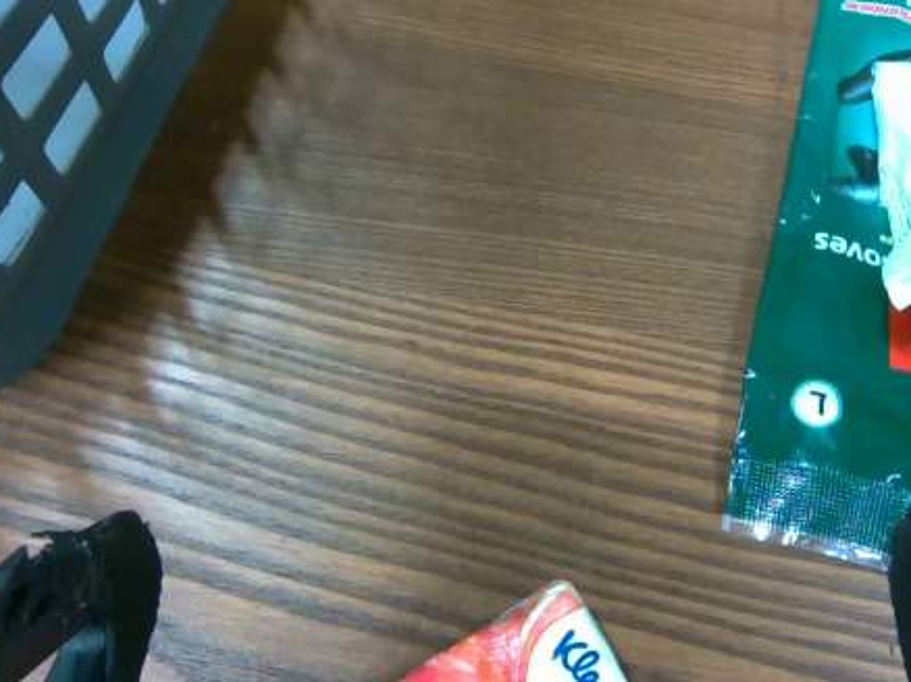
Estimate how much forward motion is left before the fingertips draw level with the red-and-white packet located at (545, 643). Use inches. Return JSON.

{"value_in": 1.9}

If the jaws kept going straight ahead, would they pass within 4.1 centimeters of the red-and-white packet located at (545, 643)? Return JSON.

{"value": false}

